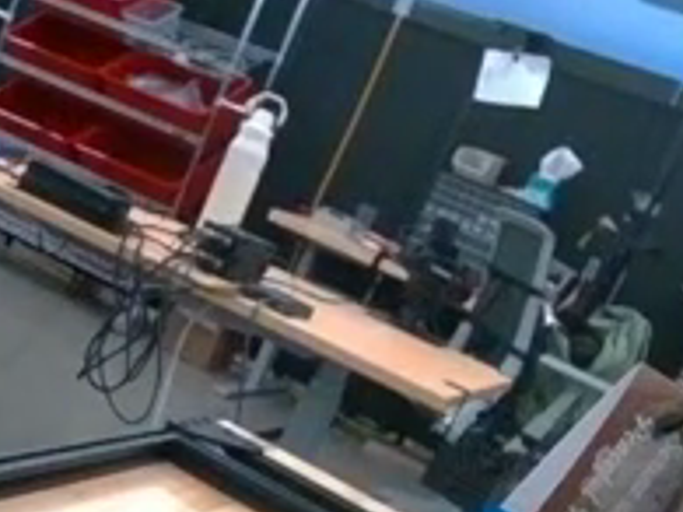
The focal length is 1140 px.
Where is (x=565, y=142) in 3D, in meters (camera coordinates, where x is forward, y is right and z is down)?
(4.688, 0.802, -0.409)

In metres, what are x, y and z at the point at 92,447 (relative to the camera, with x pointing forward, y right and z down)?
(0.756, -0.169, 0.129)

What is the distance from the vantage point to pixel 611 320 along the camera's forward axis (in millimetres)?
4086

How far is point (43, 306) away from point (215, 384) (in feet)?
5.083

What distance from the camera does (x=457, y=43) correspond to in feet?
16.000

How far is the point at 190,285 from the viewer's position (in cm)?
222.8

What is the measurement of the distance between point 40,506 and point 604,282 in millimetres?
3631

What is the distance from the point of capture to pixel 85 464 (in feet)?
2.400

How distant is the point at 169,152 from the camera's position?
4.833m

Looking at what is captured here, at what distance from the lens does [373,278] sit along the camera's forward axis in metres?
3.911

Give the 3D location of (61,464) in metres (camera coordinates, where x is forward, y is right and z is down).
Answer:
(0.698, -0.177, 0.131)

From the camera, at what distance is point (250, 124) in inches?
107.77

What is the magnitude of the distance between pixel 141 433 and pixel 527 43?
4.301 m

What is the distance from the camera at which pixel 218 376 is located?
3711 mm

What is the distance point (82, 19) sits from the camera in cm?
495.9
